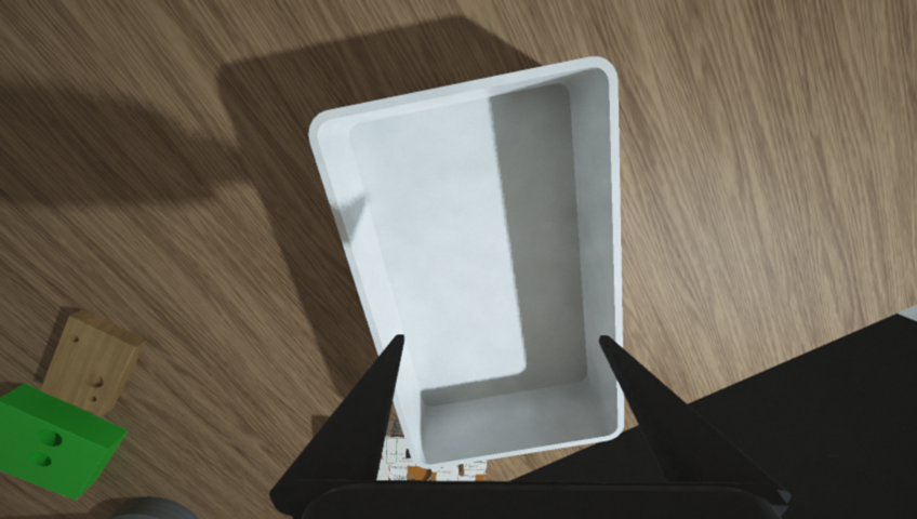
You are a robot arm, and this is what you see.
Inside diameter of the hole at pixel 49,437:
20 mm
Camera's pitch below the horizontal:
70 deg
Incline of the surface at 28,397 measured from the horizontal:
90 deg
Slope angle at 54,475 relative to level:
0 deg
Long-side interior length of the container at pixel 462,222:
244 mm
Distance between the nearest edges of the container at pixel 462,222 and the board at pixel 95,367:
208 mm
